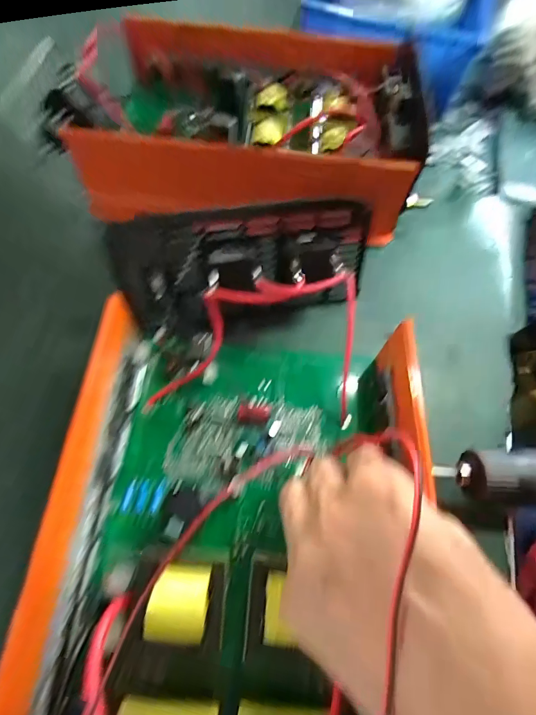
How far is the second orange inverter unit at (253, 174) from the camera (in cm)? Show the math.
Endpoints: (62, 130), (422, 166)
True size: about 33.9 cm
Size in pixels = sqrt((422 - 62)^2 + (166 - 130)^2) = 362 px
Focal length: about 360 px
Depth = focal length * true size / size in pixels = 360 * 33.9 / 362 = 33.7 cm
